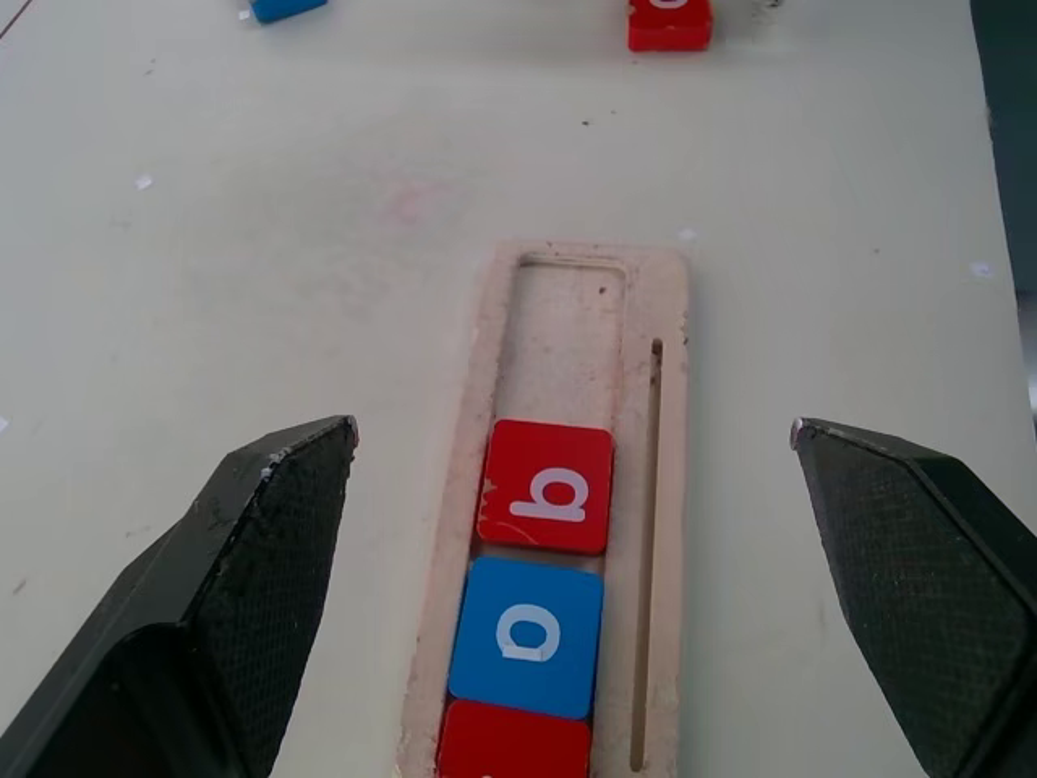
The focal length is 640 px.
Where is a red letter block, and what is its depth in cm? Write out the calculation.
Location: (548, 470)
Opposite edges: (484, 478), (609, 493)
Apparent size = √((609 − 484)² + (493 − 478)²) = 126 px
Physical size ≈ 3.1 cm
Depth = focal length × physical size / apparent size = 640 × 3.1 / 126 = 15.7 cm
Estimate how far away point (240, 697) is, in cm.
6.5
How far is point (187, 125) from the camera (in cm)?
23.0
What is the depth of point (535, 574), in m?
0.146
